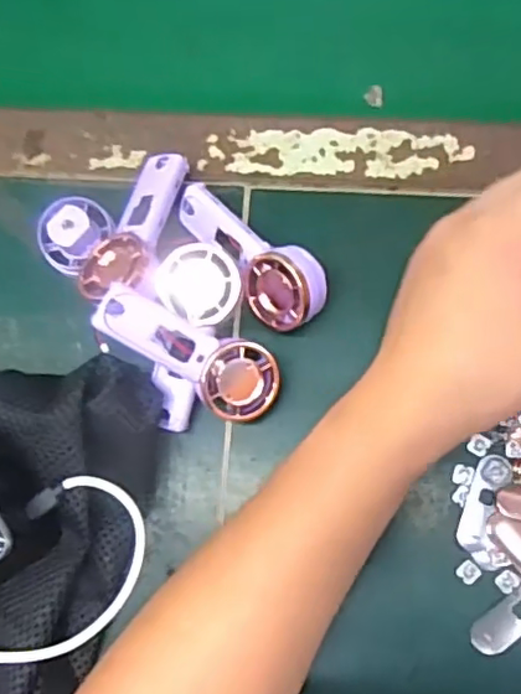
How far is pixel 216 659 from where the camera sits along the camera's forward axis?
0.869 feet

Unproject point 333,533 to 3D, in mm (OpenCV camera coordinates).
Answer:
(30, 78, 280)

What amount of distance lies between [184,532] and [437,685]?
0.494 feet

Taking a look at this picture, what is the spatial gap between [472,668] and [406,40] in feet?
1.304

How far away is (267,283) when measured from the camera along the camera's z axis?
1.170ft

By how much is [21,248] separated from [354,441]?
0.224 m

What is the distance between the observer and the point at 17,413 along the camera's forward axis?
1.084 ft

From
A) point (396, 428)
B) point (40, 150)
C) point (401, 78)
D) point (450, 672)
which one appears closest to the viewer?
point (396, 428)

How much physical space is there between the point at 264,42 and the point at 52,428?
0.999ft

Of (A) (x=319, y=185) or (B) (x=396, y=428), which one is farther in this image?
(A) (x=319, y=185)

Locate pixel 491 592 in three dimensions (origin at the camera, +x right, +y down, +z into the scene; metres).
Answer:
(0.117, 0.124, 0.329)

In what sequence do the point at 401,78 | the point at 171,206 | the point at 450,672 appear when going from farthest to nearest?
the point at 401,78
the point at 171,206
the point at 450,672

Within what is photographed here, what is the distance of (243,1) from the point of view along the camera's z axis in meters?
0.474

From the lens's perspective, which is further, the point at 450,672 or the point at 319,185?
the point at 319,185

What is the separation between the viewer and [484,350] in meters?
0.287

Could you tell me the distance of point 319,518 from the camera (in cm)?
27.9

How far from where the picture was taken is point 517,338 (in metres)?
0.286

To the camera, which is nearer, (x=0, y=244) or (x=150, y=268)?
(x=150, y=268)

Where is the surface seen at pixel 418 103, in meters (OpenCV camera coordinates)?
(0.114, -0.172, 0.509)

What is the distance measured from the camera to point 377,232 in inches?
14.91

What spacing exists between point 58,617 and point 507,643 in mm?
223

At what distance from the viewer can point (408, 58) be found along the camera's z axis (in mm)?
488

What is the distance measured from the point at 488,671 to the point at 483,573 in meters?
0.048
